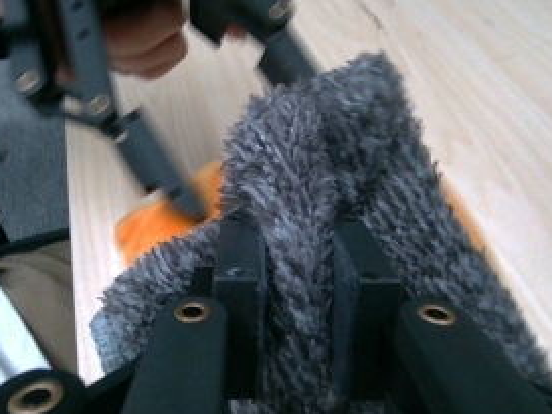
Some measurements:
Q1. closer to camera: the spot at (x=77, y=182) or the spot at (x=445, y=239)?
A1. spot at (x=445, y=239)

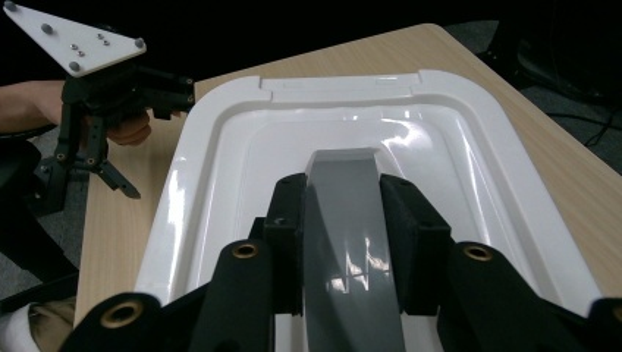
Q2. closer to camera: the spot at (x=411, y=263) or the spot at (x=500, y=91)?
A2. spot at (x=411, y=263)

